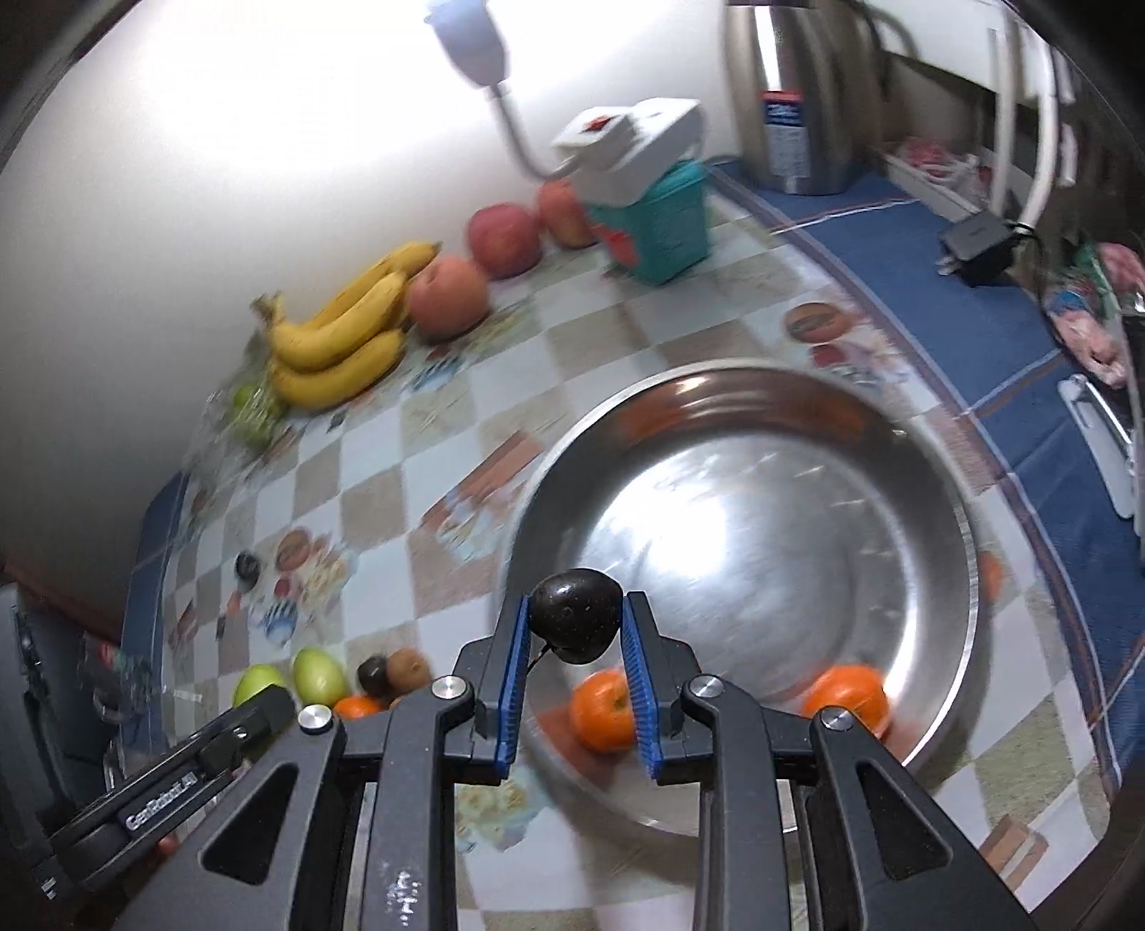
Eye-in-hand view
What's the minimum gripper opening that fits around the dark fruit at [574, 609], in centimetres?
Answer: 2.5 centimetres wide.
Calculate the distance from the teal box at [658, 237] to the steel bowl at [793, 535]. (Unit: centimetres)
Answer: Estimated: 22.5 centimetres.
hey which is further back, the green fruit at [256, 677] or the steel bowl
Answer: The steel bowl is more distant.
